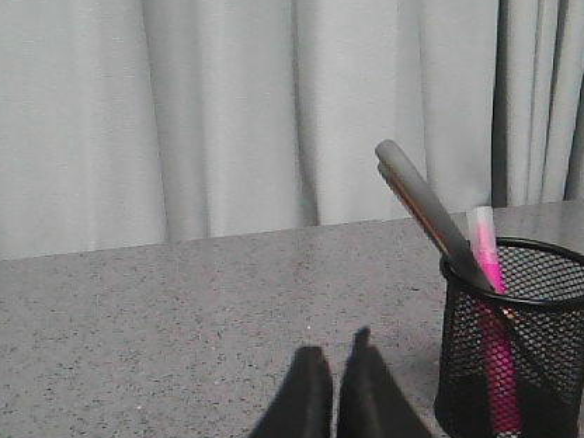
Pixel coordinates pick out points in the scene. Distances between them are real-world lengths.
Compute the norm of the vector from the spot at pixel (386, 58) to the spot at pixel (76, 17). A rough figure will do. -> 28cm
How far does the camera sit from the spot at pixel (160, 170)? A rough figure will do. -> 63cm
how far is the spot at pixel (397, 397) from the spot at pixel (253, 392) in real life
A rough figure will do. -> 34cm
